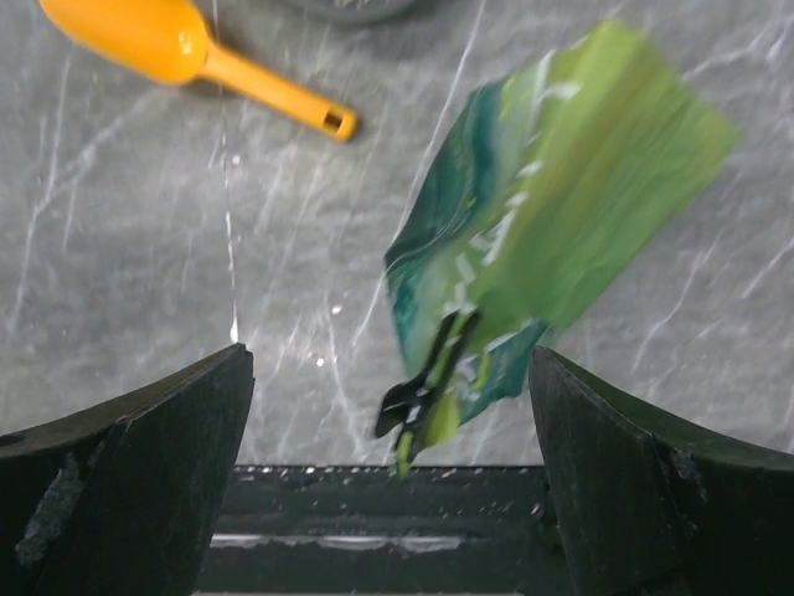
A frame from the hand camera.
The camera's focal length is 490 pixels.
from the fingertips, is the orange scoop at (161, 37) under 20 inches away
Write 1 for yes and 0 for no.

1

